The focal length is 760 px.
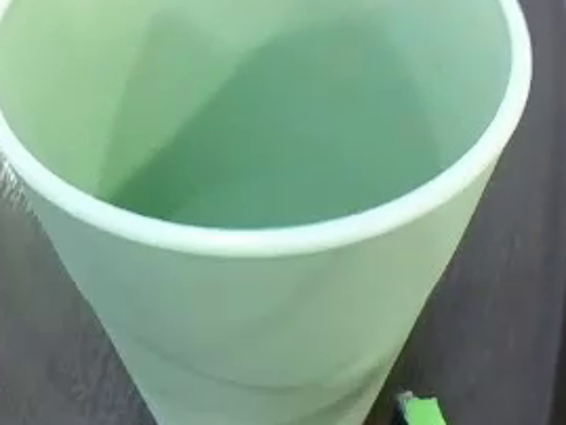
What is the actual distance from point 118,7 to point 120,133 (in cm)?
2.6

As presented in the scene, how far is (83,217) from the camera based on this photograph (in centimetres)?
9.2

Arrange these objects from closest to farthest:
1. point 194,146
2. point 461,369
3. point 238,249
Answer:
point 238,249
point 194,146
point 461,369

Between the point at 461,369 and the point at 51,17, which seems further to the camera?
the point at 461,369

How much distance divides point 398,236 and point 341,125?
0.072 m

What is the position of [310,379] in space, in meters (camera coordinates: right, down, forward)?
(0.005, 0.029, 0.131)

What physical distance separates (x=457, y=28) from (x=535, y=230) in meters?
0.172

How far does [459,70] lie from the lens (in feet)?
0.422

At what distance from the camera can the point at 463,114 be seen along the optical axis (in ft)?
0.426

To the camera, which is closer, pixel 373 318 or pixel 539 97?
pixel 373 318

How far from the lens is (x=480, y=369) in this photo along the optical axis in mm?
248

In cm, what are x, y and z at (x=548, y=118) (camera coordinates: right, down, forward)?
(11.5, -3.9, 31.5)

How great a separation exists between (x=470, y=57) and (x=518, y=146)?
192 millimetres

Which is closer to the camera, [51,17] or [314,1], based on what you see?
[51,17]

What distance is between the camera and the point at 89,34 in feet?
0.425

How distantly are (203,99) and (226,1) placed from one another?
0.073 ft

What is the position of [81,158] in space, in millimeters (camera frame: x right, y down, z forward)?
(-37, -10, 137)

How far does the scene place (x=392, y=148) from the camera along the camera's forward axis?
0.518ft

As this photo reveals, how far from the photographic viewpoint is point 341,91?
0.157m

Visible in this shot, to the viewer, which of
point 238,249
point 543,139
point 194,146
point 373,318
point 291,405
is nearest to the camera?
point 238,249

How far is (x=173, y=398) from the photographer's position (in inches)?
5.96

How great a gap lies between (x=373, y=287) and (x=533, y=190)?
0.680 ft

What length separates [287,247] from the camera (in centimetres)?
8.8
